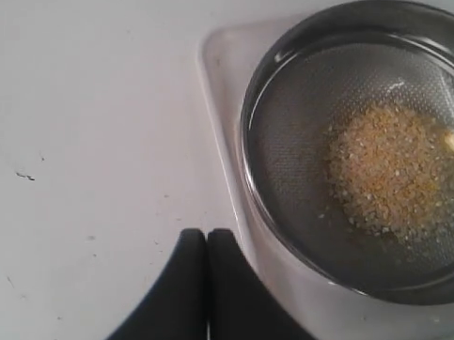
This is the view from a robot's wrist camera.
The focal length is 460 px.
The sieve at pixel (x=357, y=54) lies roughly 29 cm from the fingertips.
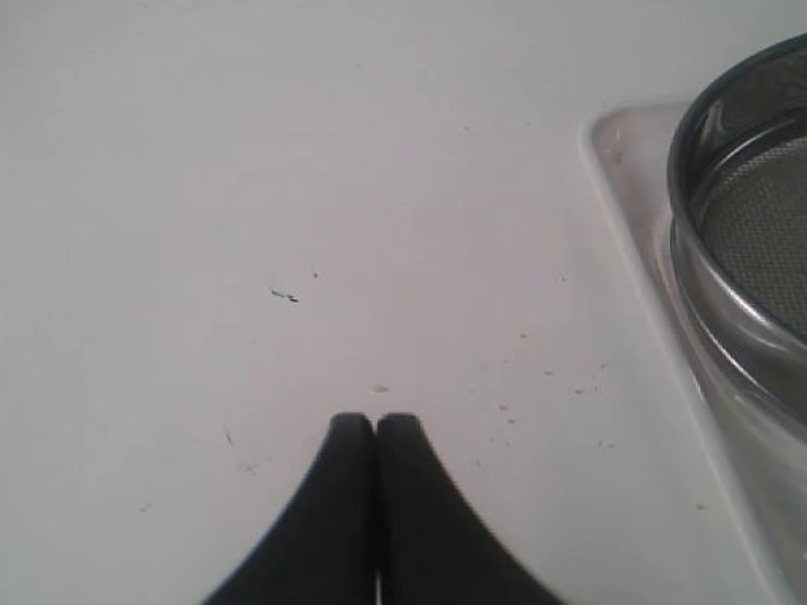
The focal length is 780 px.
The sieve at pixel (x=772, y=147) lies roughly 29 cm from the fingertips.
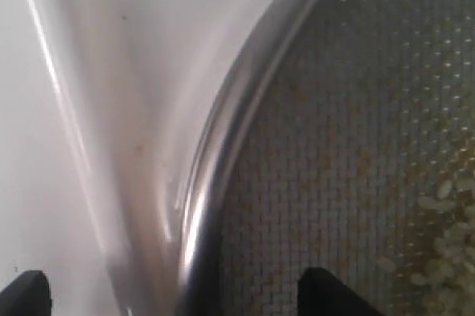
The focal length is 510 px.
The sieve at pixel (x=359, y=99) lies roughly 7 cm from the fingertips.
